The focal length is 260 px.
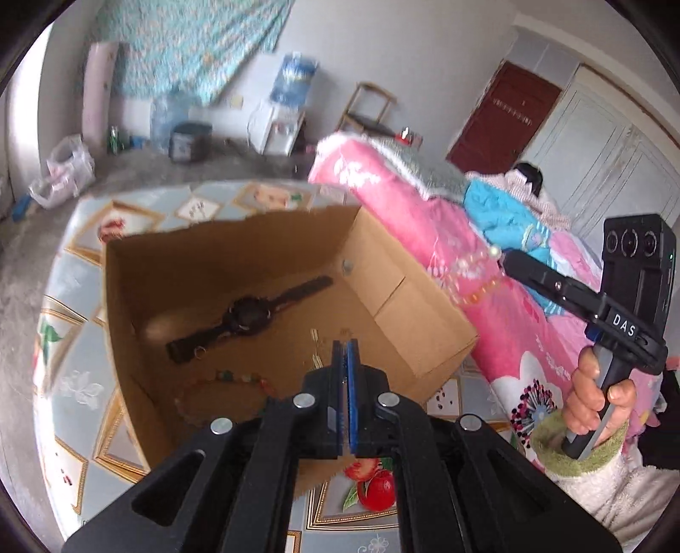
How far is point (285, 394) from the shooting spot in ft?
0.80

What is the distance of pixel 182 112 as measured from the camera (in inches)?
45.39

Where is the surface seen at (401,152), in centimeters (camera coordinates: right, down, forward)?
(19.5, -42.4, 73.8)

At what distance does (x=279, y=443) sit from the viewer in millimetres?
58

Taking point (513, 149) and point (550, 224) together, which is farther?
point (513, 149)

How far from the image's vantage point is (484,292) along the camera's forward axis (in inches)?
18.55

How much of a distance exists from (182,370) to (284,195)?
375 millimetres

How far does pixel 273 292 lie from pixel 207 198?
0.23 m

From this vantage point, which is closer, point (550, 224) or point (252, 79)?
point (550, 224)

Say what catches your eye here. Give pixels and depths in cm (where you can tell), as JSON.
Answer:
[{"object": "open cardboard box", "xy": [417, 336], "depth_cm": 29.6}, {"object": "black wristwatch", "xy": [249, 317], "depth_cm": 27.4}, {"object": "concrete floor", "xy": [26, 264]}, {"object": "fruit-patterned table", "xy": [77, 362]}, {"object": "pink blanket", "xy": [446, 238], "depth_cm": 55.8}, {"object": "beaded bracelet", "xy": [238, 379]}]

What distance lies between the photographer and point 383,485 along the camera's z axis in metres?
0.21

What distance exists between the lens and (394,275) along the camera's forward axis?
30.7 cm

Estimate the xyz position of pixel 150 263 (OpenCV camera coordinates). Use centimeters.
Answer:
(-17.2, -2.1, 19.1)

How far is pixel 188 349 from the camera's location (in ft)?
0.74

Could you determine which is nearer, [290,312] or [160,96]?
[290,312]

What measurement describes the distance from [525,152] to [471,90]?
904 millimetres

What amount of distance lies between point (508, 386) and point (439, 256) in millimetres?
294

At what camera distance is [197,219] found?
0.35m
